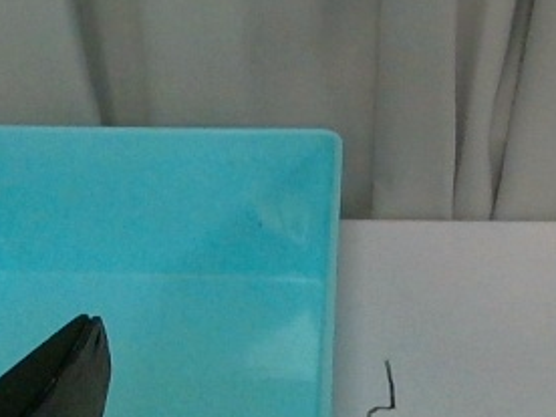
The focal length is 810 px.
I want to know how far the spot at <430, 256> is from the camera.
A. 255 mm
B. 514 mm
C. 362 mm
D. 730 mm
B

Any idea how far the teal bin at pixel <9, 242> is from the spot at <409, 127>?
A. 254 mm
B. 518 mm
C. 125 mm
A

If I'm looking through this camera, how far away is the teal bin at pixel <9, 242>?
A. 180 mm
B. 302 mm
C. 505 mm
D. 108 mm
C

How far back from the lens is the spot at <309, 323>?
A. 466 mm
B. 224 mm
A

The spot at <323, 196> — depth?
A. 453 mm
B. 111 mm
C. 55 mm
D. 224 mm
A

So how far away from us is the spot at <428, 146> in this picture?
A. 885 mm
B. 1567 mm
C. 2776 mm
D. 500 mm
D

